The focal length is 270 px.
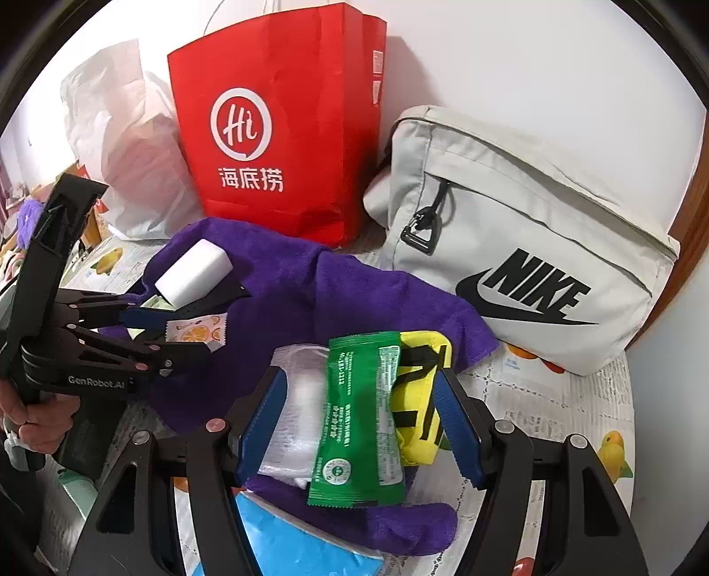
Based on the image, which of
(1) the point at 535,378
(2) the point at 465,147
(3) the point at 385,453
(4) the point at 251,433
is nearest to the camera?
(4) the point at 251,433

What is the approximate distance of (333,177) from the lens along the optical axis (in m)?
0.24

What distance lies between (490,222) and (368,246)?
170mm

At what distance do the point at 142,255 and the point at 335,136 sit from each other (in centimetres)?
34.1

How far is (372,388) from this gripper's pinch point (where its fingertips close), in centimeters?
4.3

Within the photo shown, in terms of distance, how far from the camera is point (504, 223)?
18.6cm

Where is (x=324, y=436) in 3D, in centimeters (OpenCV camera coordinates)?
(-2.2, 8.4, 15.4)

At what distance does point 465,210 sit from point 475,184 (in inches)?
0.90

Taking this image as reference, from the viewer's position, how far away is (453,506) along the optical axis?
0.15 m

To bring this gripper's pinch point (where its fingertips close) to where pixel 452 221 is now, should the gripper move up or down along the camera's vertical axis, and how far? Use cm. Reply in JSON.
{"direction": "up", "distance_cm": 10.2}

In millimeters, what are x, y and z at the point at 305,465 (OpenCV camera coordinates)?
(-33, 98, 140)

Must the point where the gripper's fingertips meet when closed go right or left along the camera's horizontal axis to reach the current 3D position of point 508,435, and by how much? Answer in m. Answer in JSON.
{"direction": "right", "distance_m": 0.045}

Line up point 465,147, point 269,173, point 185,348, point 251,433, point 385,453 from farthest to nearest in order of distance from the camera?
point 269,173, point 465,147, point 185,348, point 385,453, point 251,433

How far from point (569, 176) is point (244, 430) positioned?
0.894ft

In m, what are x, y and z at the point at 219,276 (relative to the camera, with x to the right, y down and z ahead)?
(-0.152, -0.027, 0.265)

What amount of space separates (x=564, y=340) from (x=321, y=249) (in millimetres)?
253

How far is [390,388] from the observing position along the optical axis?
16.5 cm

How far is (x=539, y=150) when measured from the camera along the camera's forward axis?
174mm

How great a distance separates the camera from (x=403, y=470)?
123 millimetres

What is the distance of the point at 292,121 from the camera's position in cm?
20.5

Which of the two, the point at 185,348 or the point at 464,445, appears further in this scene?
the point at 185,348

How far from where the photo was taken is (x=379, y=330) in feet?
0.76

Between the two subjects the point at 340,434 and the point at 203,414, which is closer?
the point at 340,434

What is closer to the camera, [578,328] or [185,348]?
[185,348]

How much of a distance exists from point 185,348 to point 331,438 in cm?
11.4

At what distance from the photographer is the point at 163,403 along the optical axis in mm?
176

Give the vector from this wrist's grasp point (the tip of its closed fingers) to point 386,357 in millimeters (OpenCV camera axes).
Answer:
(17, 2, 56)
